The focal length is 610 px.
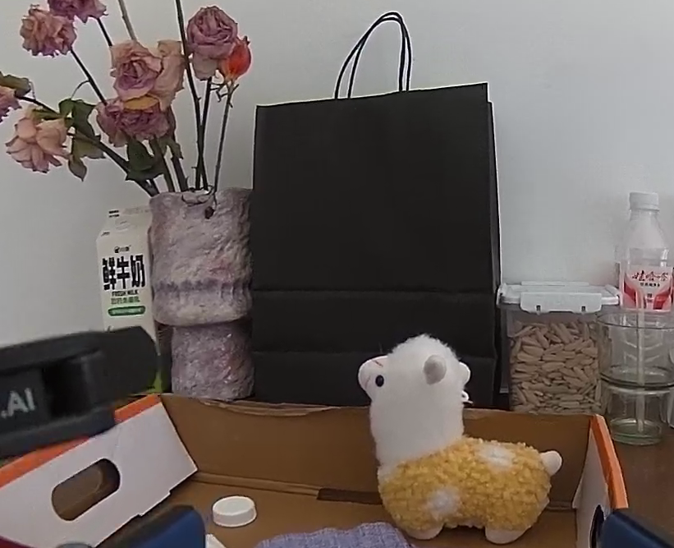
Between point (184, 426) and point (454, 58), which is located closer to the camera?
point (184, 426)

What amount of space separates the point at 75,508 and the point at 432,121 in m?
0.454

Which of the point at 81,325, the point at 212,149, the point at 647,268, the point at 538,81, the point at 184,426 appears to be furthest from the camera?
the point at 81,325

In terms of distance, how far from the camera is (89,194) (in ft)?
2.794

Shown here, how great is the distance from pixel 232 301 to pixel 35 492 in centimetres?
37.1

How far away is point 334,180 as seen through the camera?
2.025 feet

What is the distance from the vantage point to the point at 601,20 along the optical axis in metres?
0.611

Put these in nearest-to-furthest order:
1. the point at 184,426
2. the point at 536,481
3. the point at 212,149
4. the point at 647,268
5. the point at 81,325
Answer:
the point at 536,481
the point at 184,426
the point at 647,268
the point at 212,149
the point at 81,325

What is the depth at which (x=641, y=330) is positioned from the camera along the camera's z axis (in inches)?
20.29

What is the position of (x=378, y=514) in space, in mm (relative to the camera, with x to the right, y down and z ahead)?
(26, 161, 388)

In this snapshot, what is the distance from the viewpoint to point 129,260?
0.723 metres

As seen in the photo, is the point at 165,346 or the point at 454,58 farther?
the point at 165,346

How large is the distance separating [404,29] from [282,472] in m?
0.485

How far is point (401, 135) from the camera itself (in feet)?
1.936

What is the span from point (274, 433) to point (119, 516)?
0.425 feet

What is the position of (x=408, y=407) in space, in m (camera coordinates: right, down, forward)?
(0.041, 0.077, 0.348)

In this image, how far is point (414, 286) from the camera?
590 mm

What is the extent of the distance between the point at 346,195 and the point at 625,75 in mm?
342

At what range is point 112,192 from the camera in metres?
0.838

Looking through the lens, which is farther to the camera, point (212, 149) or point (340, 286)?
point (212, 149)

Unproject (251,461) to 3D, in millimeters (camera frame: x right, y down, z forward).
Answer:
(-66, 139, 444)

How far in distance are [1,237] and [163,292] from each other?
1.513 feet

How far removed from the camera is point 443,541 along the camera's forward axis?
343mm
